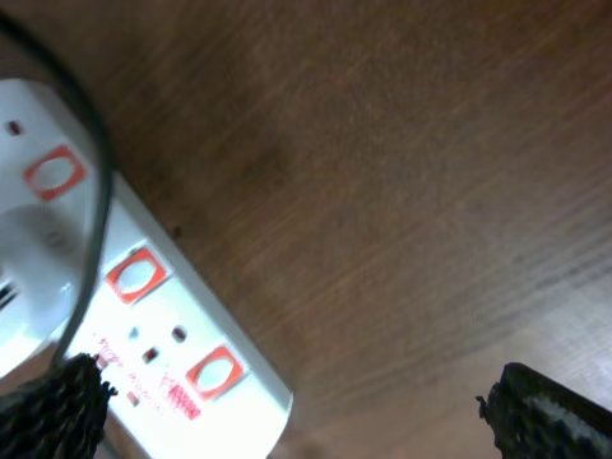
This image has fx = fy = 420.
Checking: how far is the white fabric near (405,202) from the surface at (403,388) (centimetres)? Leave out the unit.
No white fabric in this image
Locate the white adapter with one point.
(7,293)
Please tell me the depth of the surface at (390,70) as seen from the camera. Use centimetres. Leave out the unit.
17.4
Can you estimate how far the surface at (15,297) is from the surface at (123,191) (centimetres)? Leave out the unit.
5.9
